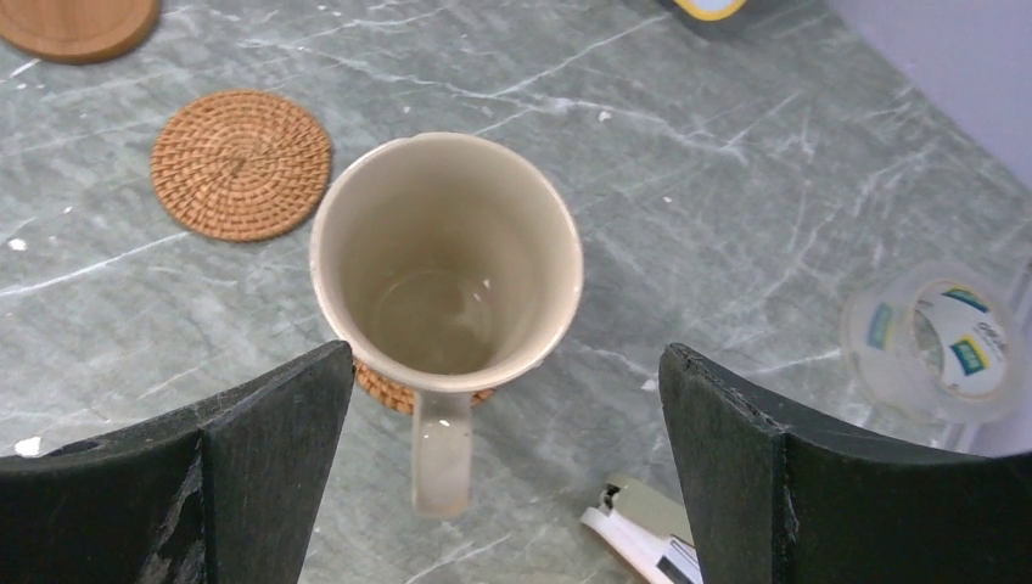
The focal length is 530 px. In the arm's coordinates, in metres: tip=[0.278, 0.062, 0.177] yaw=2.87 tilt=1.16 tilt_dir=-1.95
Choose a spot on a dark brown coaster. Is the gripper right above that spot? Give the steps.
Dark brown coaster: pixel (73, 31)
Spot straight below the gripper: (490, 367)
Gap right in the image ~ -0.231 m
Gap up in the image ~ 0.210 m
Image right, in the arm's axes = (cos(yaw), sin(yaw)) = (cos(2.87), sin(2.87)) = (-0.963, 0.268)
Image up, in the arm's axes = (-sin(yaw), cos(yaw)) = (-0.268, -0.963)
Move = gap right * image right + gap up * image up = -0.231 * (-0.963, 0.268) + 0.210 * (-0.268, -0.963) = (0.166, -0.264) m
Goal = tip + move = (0.278, 0.062) + (0.166, -0.264) = (0.444, -0.202) m
Distance to move = sqrt(0.166**2 + (-0.264)**2) = 0.312 m
Lined up (within 0.02 m)? 0.312 >= 0.02, so no
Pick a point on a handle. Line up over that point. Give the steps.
Handle: pixel (442, 426)
Spot straight below the gripper: (490, 367)
Gap right in the image ~ -0.014 m
Gap up in the image ~ -0.017 m
Image right, in the arm's axes = (cos(yaw), sin(yaw)) = (cos(2.87), sin(2.87)) = (-0.963, 0.268)
Image up, in the arm's axes = (-sin(yaw), cos(yaw)) = (-0.268, -0.963)
Move = gap right * image right + gap up * image up = -0.014 * (-0.963, 0.268) + (-0.017) * (-0.268, -0.963) = (0.018, 0.013) m
Goal = tip + move = (0.278, 0.062) + (0.018, 0.013) = (0.296, 0.075) m
Distance to move = sqrt(0.018**2 + 0.013**2) = 0.022 m
Lined up before moving (within 0.02 m)? 0.022 >= 0.02, so no
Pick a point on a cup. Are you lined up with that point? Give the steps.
Cup: pixel (449, 256)
Spot straight below the gripper: (490, 367)
Gap right in the image ~ -0.007 m
Gap up in the image ~ 0.075 m
Image right, in the arm's axes = (cos(yaw), sin(yaw)) = (cos(2.87), sin(2.87)) = (-0.963, 0.268)
Image up, in the arm's axes = (-sin(yaw), cos(yaw)) = (-0.268, -0.963)
Move = gap right * image right + gap up * image up = -0.007 * (-0.963, 0.268) + 0.075 * (-0.268, -0.963) = (-0.013, -0.074) m
Goal = tip + move = (0.278, 0.062) + (-0.013, -0.074) = (0.265, -0.012) m
Distance to move = sqrt((-0.013)**2 + (-0.074)**2) = 0.075 m
Lined up (within 0.02 m)? 0.075 >= 0.02, so no
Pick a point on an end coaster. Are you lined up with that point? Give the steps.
End coaster: pixel (241, 146)
Spot straight below the gripper: (490, 367)
Gap right in the image ~ -0.131 m
Gap up in the image ~ 0.147 m
Image right, in the arm's axes = (cos(yaw), sin(yaw)) = (cos(2.87), sin(2.87)) = (-0.963, 0.268)
Image up, in the arm's axes = (-sin(yaw), cos(yaw)) = (-0.268, -0.963)
Move = gap right * image right + gap up * image up = -0.131 * (-0.963, 0.268) + 0.147 * (-0.268, -0.963) = (0.087, -0.177) m
Goal = tip + move = (0.278, 0.062) + (0.087, -0.177) = (0.365, -0.115) m
Distance to move = sqrt(0.087**2 + (-0.177)**2) = 0.197 m
Lined up (within 0.02 m)? 0.197 >= 0.02, so no
